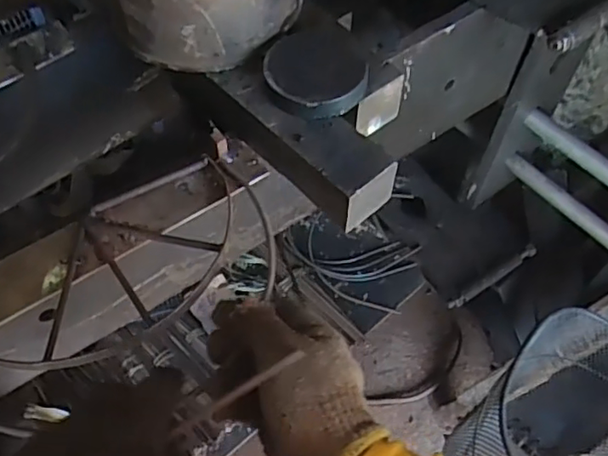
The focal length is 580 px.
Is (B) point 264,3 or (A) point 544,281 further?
(A) point 544,281

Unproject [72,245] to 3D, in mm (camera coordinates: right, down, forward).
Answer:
(-174, 13, 432)

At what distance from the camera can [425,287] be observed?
4.668 ft

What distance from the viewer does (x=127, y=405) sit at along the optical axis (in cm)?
31.7

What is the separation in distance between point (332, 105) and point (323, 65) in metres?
0.034

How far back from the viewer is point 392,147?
66.3cm

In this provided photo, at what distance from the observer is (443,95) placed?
2.172ft

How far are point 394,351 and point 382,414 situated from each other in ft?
0.470

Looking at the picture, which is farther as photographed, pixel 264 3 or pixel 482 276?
pixel 482 276

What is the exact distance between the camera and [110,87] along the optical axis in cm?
68.2

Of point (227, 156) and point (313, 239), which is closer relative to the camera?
point (227, 156)

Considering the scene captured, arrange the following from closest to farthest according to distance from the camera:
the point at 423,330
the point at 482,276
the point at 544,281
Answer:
the point at 482,276 < the point at 544,281 < the point at 423,330

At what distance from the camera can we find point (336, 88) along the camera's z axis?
1.437 ft

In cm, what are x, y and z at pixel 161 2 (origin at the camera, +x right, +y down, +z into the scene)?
(-10.4, -16.4, 42.3)

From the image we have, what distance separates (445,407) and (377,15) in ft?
2.697

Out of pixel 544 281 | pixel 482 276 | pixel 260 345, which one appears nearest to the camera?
pixel 260 345

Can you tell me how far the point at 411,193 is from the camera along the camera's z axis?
1141 millimetres

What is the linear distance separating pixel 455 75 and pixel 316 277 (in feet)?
1.591

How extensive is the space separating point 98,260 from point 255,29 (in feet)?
0.709

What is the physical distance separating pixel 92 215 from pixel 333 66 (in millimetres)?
218

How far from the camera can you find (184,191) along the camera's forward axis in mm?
463

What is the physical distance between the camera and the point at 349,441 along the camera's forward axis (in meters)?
0.336

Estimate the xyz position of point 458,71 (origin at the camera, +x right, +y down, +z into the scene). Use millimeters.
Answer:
(170, -171, 651)
